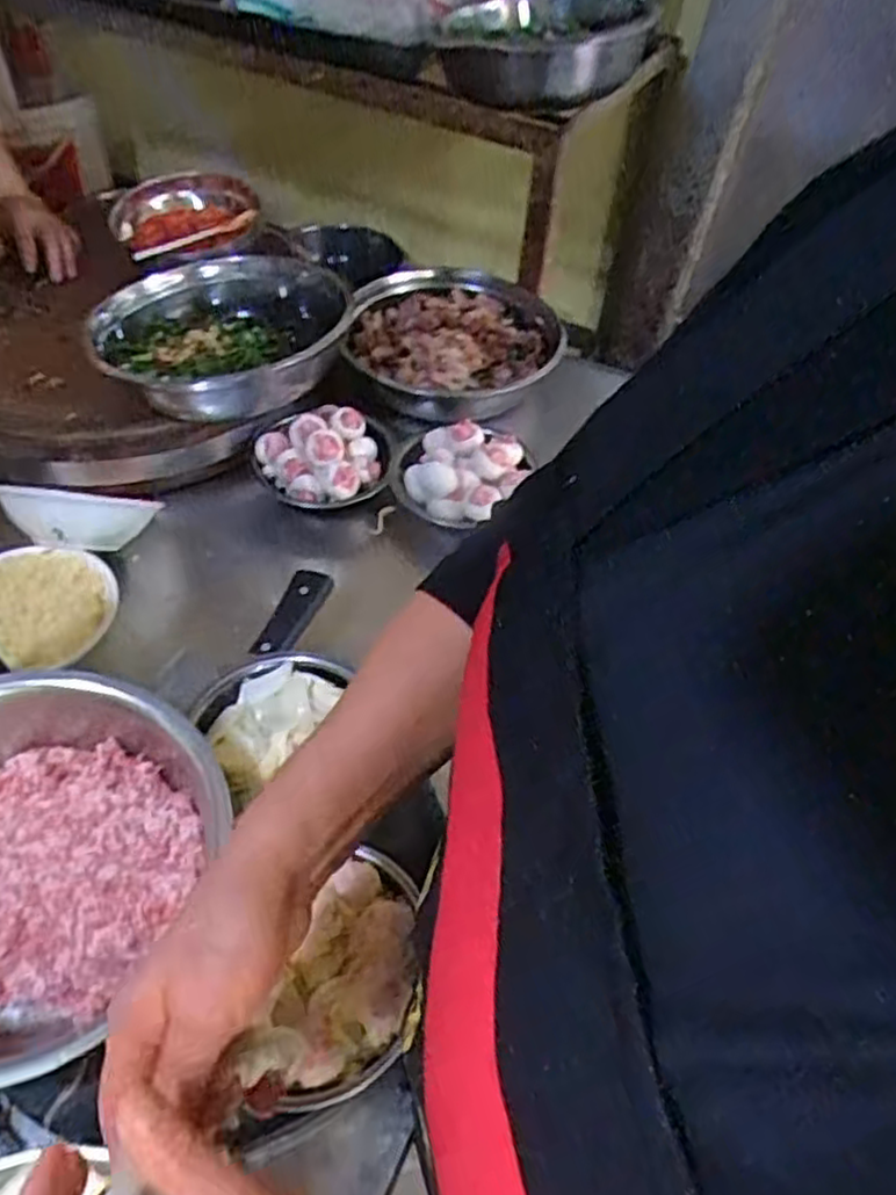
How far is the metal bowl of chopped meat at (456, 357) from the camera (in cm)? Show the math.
Opposite edges: (342, 347), (566, 347)
Physical size ≈ 26.6 cm
Size in the image = 566 − 342 = 224 px
Focal length ≈ 830 px
Distance from the camera = focal length × physical size ÷ size in the image = 830 × 26.6 ÷ 224 = 98.6 cm
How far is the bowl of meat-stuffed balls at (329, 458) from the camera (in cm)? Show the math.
Opposite edges: (252, 458), (390, 458)
Physical size ≈ 13.9 cm
Size in the image = 390 − 252 = 138 px
Distance from the camera = focal length × physical size ÷ size in the image = 830 × 13.9 ÷ 138 = 83.6 cm
